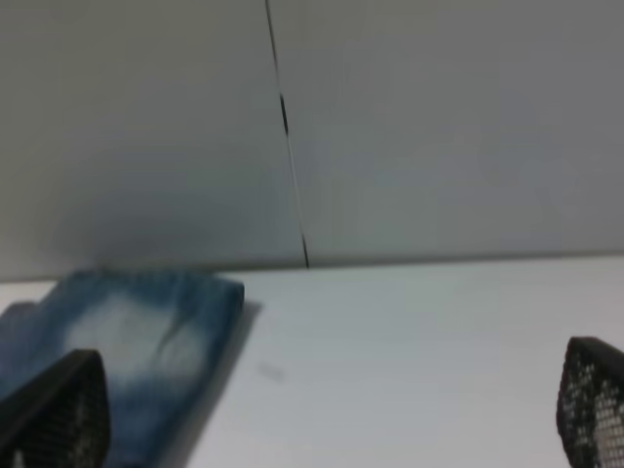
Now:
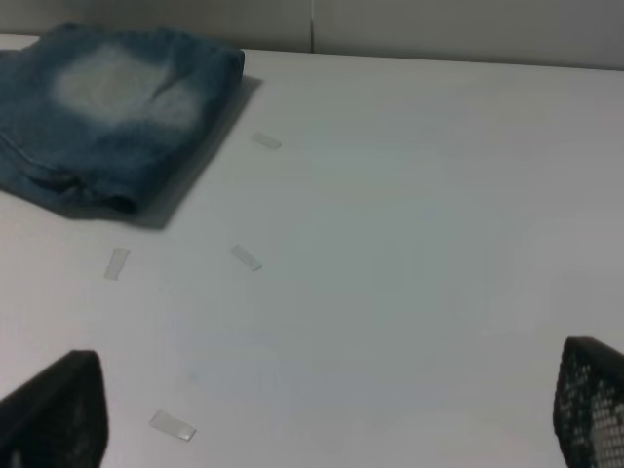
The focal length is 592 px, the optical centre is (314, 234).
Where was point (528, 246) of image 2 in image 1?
out of view
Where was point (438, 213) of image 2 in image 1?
[450, 439]
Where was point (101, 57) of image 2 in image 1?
[110, 306]
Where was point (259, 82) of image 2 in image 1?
[260, 306]
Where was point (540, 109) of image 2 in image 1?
[532, 307]
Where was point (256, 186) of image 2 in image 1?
[266, 427]
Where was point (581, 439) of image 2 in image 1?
on the gripper
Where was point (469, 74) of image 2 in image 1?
[458, 275]
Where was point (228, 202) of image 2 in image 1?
[239, 450]
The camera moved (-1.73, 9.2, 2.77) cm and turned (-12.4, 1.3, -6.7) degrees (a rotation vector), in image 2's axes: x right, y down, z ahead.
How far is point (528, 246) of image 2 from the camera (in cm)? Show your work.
In image 1: out of view, so can't triangulate
Depth ≈ 48.8 cm
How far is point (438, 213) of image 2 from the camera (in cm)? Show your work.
In image 1: (450, 439)
Lens distortion: small
Without the rotation = (450, 439) rotated by (12.4, -1.3, 6.7) degrees = (413, 316)
Shift in y = 316 - 213 = 103 px
Pixels from centre = 316 - 234 = 82 px
Depth = (focal length × move down - pixels from centre × move ahead) / shift = (592 × 9.2 - 82 × 2.77) / 103 = (5446.4 - 227.14) / 103 = 5219.26 / 103 = 50.7 cm
